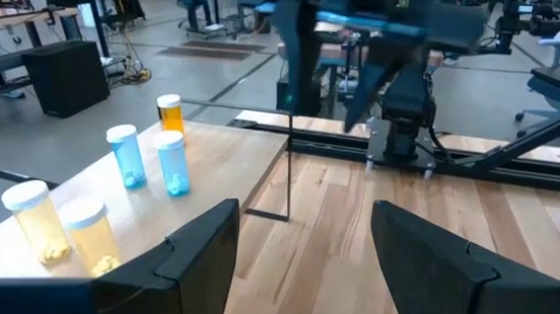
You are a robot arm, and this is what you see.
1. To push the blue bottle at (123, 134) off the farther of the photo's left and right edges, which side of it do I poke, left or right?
left
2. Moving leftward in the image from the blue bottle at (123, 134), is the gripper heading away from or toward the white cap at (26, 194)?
toward
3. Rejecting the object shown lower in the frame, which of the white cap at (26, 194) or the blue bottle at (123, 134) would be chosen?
the blue bottle
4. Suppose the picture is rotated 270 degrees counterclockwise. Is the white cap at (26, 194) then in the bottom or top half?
top
